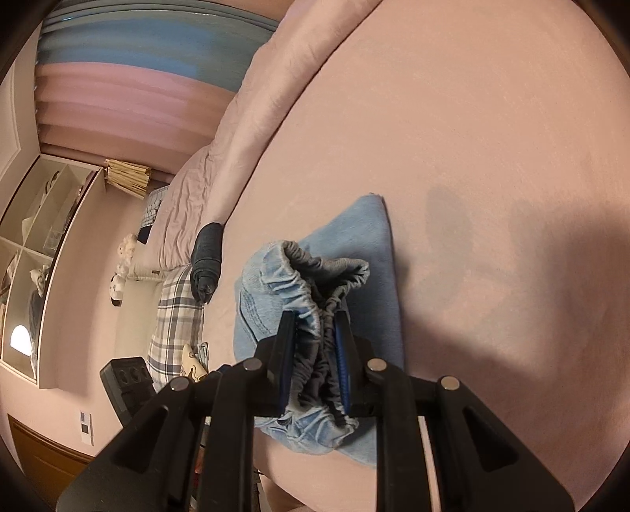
Q1. how much farther is the surface at <172, 169> compared to the surface at <213, 71>
Use centimeters.
A1. 57.4cm

Q2. Am I right that the surface at <209, 136> is closer to the camera than the surface at <373, 412>, or not?
A2. no

Q3. Locate the bunched waistband with one point. (Use null if it's out of view.)
A3. <319, 315>

